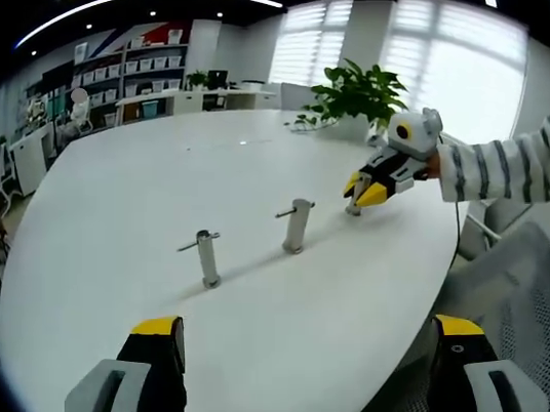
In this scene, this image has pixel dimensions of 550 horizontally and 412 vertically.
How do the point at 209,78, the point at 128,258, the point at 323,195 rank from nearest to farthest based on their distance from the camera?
the point at 128,258
the point at 323,195
the point at 209,78

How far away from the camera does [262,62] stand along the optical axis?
3934mm

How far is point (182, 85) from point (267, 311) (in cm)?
538.7

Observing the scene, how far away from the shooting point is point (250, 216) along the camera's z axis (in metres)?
0.309

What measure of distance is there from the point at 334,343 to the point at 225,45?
6.009 meters

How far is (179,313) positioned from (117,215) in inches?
8.01

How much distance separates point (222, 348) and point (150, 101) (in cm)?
507.1

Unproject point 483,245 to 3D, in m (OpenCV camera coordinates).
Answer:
(1.204, 0.201, 0.808)

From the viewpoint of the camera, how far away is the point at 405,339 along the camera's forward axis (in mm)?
159

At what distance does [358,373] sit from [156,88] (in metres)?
5.368

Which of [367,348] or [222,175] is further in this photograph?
[222,175]

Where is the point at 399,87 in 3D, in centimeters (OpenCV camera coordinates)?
(46.8, -48.6, 66.2)

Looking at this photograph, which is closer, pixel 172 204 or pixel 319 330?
pixel 319 330

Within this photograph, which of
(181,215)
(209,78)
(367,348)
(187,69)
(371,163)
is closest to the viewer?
(367,348)

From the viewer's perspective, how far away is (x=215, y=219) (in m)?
0.294

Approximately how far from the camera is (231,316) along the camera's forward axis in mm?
177

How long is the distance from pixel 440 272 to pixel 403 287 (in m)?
0.092

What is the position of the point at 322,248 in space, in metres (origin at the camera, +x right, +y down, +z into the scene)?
(0.061, 0.054, 0.268)

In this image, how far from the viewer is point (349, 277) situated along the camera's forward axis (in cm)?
23.0

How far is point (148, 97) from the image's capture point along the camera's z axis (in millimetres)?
2299

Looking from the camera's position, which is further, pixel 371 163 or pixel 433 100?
pixel 433 100

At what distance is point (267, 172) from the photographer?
44.3 cm

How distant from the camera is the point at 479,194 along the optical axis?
0.249m
